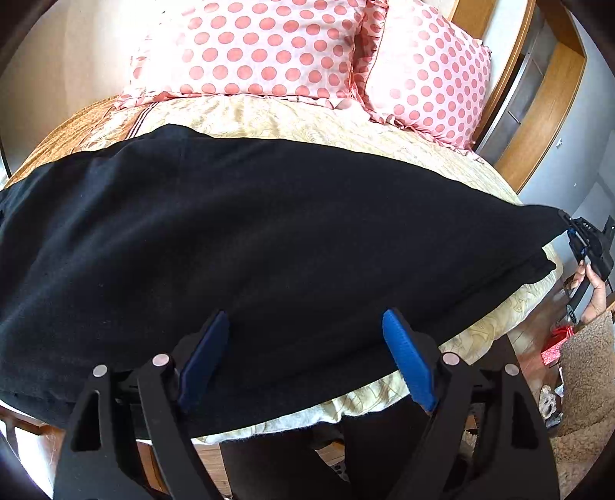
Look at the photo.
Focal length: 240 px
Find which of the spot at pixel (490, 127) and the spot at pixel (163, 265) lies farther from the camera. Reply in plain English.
That's the spot at pixel (490, 127).

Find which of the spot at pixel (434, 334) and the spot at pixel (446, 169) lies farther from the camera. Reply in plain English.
That's the spot at pixel (446, 169).

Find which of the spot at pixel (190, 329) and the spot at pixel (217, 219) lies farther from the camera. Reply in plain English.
That's the spot at pixel (217, 219).

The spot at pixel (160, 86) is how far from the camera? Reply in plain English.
30.0 cm, roughly.

